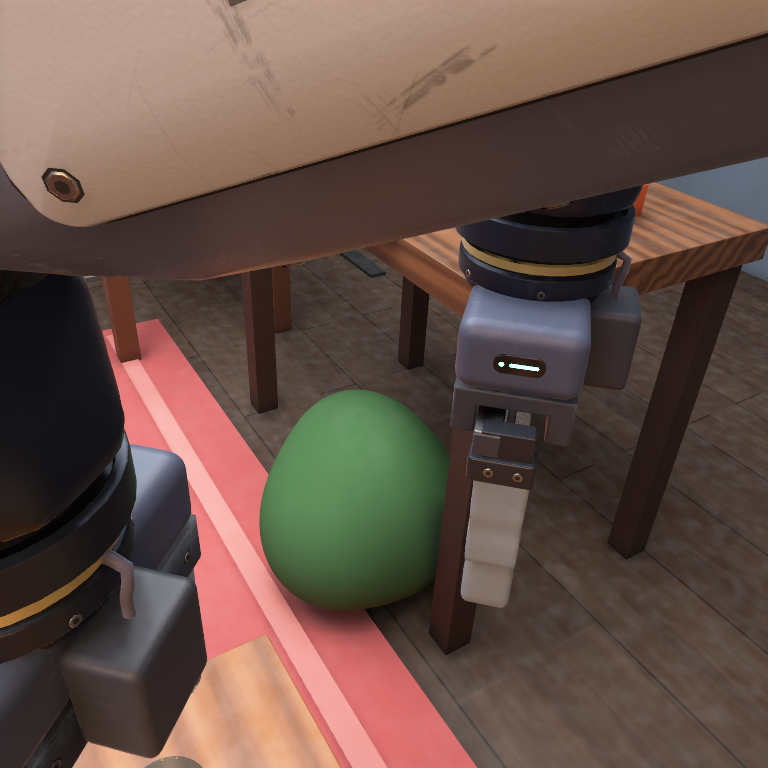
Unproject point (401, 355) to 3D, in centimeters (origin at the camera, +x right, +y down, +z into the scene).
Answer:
(5.5, -8.9, 224.8)

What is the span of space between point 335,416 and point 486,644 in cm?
54.2

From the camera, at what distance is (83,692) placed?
17.1 centimetres

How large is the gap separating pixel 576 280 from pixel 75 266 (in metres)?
0.211

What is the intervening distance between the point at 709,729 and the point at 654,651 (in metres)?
0.167

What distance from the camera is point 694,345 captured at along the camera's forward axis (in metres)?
1.307

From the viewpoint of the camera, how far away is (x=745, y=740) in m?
1.264

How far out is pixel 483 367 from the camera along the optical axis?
0.265 metres

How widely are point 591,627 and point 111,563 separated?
1.447 m

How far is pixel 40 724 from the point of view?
16.5cm

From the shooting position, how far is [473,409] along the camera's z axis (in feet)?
0.907

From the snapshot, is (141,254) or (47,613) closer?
(141,254)

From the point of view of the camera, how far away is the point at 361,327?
2456 millimetres

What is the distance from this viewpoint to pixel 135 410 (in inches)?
77.12

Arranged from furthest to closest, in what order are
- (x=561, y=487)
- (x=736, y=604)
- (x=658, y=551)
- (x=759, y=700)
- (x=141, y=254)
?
(x=561, y=487), (x=658, y=551), (x=736, y=604), (x=759, y=700), (x=141, y=254)

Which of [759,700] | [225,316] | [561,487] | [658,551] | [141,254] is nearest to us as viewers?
[141,254]

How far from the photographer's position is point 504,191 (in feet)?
0.252

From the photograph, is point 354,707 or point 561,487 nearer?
point 354,707

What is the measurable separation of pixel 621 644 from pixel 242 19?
5.068ft

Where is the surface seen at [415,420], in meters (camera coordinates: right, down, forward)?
(0.060, 0.070, 1.367)

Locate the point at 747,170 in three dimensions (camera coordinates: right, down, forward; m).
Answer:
(1.460, -0.857, 2.875)

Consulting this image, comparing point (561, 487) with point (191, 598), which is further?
point (561, 487)
